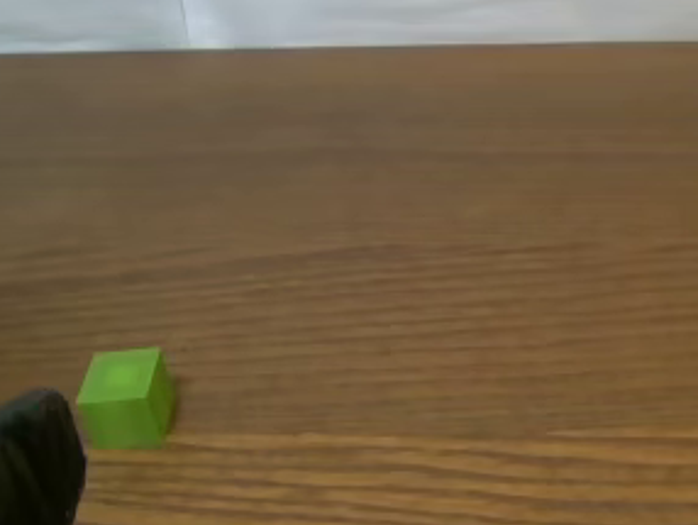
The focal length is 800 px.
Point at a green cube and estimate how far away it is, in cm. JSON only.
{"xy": [130, 389], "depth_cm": 29.8}
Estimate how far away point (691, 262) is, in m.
0.40
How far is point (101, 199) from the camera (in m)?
0.46
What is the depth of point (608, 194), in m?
0.45
